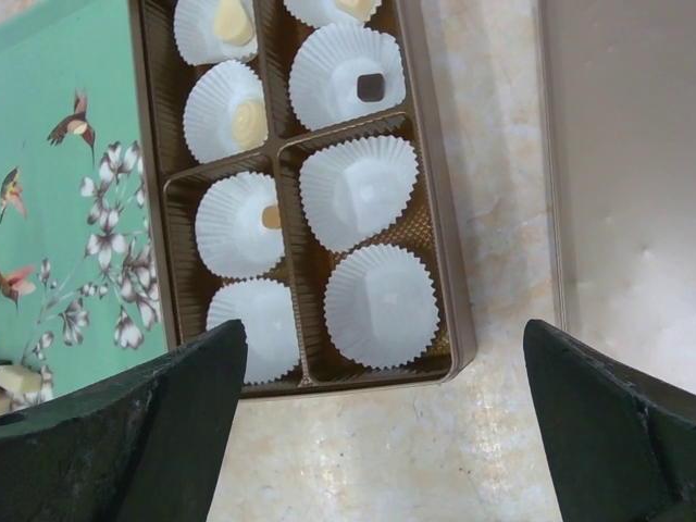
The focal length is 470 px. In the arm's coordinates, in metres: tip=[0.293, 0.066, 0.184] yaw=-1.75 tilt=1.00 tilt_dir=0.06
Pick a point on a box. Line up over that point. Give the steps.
Box: pixel (461, 326)
Spot straight below the gripper: (467, 317)
Gap right in the picture: about -0.003 m
Gap up in the picture: about -0.005 m
Picture right, in the arm's axes = (cos(yaw), sin(yaw)) = (cos(-1.75), sin(-1.75)) = (-0.178, -0.984)
Picture up, in the arm's axes = (-sin(yaw), cos(yaw)) = (0.984, -0.178)
Move = gap right * picture right + gap up * picture up = -0.003 * (-0.178, -0.984) + (-0.005) * (0.984, -0.178) = (-0.004, 0.004) m
New position = tip + move = (0.293, 0.066) + (-0.004, 0.004) = (0.289, 0.070) m
Length of the move = sqrt((-0.004)^2 + 0.004^2) = 0.006 m
Lined up to begin with (within 0.02 m)? 0.006 < 0.02, so yes
